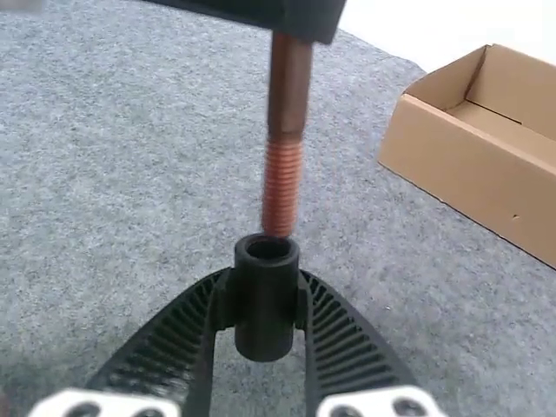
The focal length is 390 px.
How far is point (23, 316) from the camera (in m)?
0.215
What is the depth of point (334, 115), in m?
0.396
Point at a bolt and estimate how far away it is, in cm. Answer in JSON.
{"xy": [286, 148], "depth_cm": 10.4}
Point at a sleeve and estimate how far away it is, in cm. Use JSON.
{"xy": [262, 307], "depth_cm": 11.8}
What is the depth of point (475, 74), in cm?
42.6
